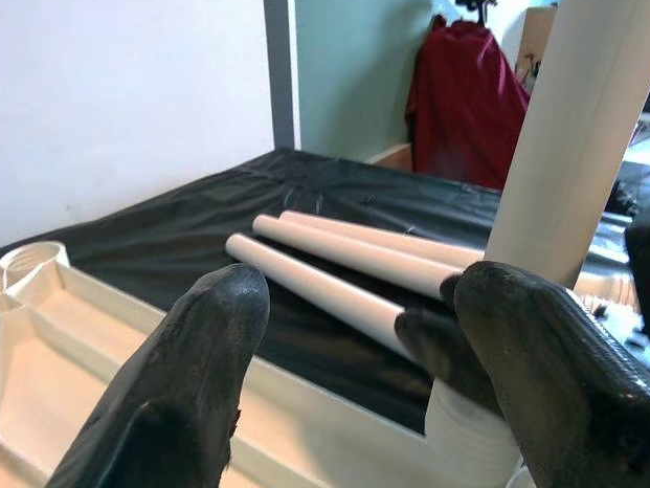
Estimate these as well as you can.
3D dist the spot at pixel (155, 142) to the spot at pixel (259, 304) (m)	0.691
closest between the spot at pixel (155, 142) and the spot at pixel (259, 304)	spot at pixel (259, 304)
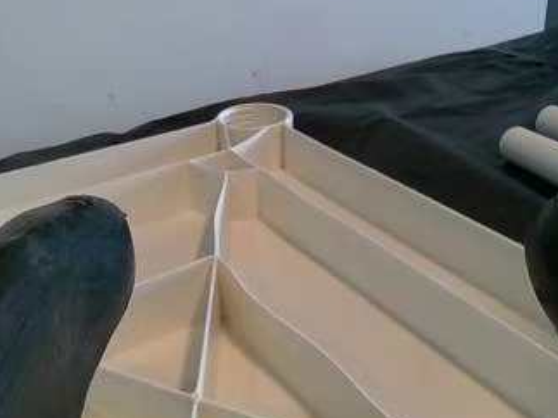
3D dist the spot at pixel (95, 47) to the spot at pixel (49, 145) (m)	0.099
closest between the spot at pixel (265, 82) and the spot at pixel (462, 161)	spot at pixel (462, 161)
